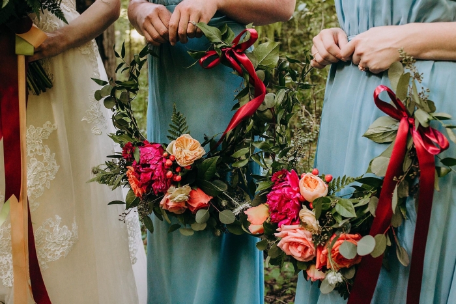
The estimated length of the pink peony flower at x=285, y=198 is 9.5 centimetres.
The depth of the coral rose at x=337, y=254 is 100.9 centimetres.
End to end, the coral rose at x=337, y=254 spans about 8.5 centimetres.
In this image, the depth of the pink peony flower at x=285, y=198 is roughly 107.3 centimetres.
